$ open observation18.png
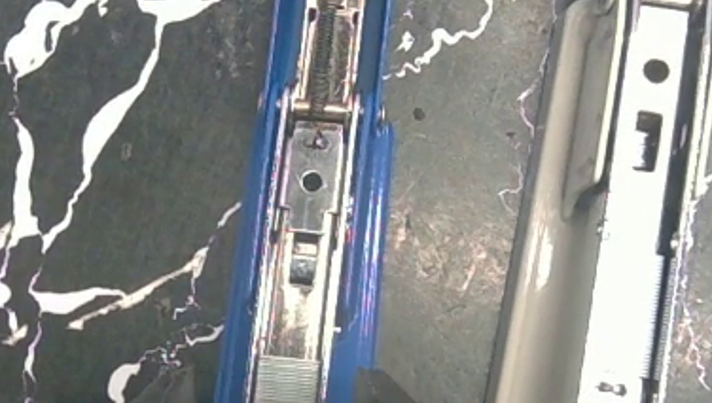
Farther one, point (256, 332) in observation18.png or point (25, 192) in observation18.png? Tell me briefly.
Point (25, 192) in observation18.png sits farther back.

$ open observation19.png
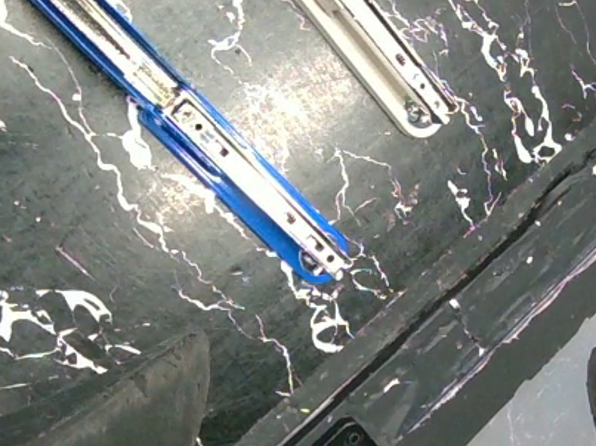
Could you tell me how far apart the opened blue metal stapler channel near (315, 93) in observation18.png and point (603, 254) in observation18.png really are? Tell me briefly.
Straight line: 0.064 meters.

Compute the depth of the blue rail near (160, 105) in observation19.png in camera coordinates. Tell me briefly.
About 0.342 meters.

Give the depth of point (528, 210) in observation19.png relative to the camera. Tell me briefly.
Somewhere near 0.484 meters.

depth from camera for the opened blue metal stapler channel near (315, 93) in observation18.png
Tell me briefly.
I'd estimate 0.169 meters.

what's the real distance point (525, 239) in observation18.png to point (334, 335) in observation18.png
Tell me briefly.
Best guess: 0.053 meters.

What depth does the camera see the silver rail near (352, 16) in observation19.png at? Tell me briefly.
About 0.370 meters.

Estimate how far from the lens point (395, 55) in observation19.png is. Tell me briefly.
It's about 0.384 meters away.

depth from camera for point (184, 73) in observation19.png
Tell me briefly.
Roughly 0.366 meters from the viewpoint.

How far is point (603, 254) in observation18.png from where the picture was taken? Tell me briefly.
About 0.161 meters.

